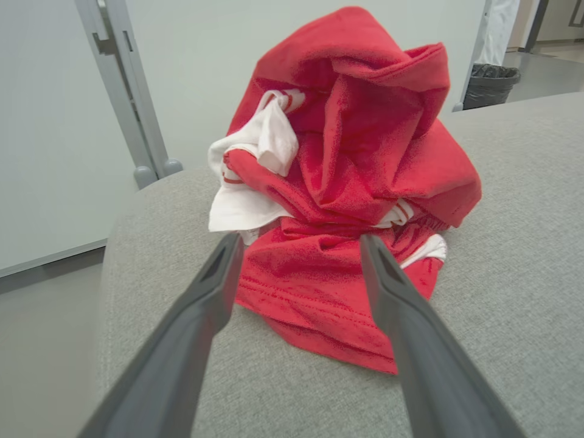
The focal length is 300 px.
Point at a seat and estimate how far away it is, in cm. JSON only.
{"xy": [539, 243], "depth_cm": 22.9}
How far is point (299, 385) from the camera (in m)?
0.161
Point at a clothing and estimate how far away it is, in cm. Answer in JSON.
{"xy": [345, 183], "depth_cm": 17.2}
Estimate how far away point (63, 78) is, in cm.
52.9
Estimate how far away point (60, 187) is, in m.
0.616
